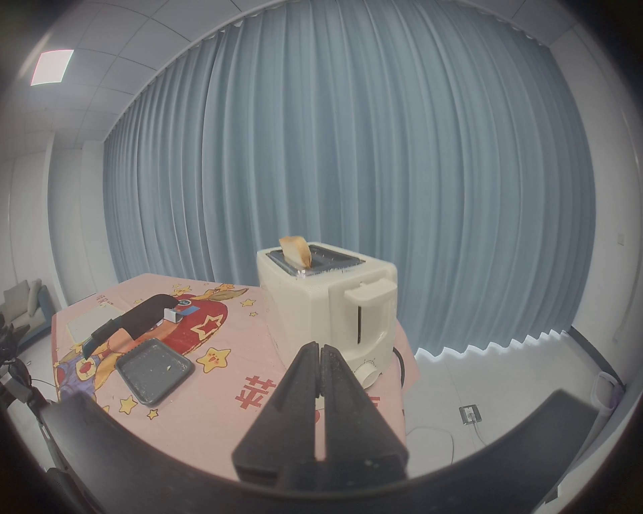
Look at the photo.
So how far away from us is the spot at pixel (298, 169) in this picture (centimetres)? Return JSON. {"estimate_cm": 88.2}
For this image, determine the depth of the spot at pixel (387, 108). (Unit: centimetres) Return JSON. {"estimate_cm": 69.4}
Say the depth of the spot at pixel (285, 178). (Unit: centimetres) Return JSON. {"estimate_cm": 89.4}
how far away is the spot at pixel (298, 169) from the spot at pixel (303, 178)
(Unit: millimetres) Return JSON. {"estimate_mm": 59}
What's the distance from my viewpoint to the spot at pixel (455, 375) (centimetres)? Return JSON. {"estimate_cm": 78.3}
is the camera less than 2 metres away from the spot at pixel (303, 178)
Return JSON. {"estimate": true}
